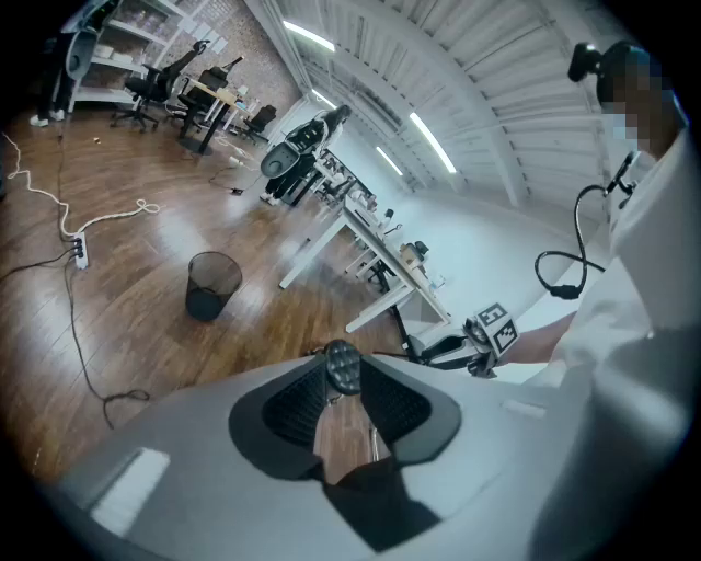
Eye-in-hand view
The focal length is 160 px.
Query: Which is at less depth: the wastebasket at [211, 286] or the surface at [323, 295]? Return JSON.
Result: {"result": "wastebasket at [211, 286]"}
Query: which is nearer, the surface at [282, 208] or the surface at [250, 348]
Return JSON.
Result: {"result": "surface at [250, 348]"}
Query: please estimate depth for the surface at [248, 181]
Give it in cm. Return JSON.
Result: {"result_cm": 164.7}
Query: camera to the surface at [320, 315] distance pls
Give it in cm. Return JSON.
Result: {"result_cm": 131.8}
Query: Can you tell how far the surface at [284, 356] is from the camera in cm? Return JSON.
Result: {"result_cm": 85.7}
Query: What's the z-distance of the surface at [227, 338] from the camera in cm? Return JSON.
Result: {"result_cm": 66.0}
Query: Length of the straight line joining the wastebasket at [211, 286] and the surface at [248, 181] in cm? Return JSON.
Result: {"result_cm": 162.4}
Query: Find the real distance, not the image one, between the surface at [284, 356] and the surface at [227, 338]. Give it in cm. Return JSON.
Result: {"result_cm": 32.9}
